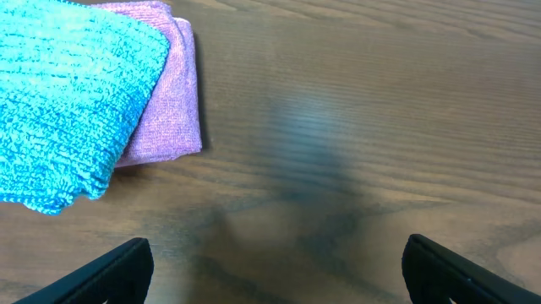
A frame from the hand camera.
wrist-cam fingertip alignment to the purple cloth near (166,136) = 64 mm to the left, 8 mm up
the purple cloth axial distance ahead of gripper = 83 mm
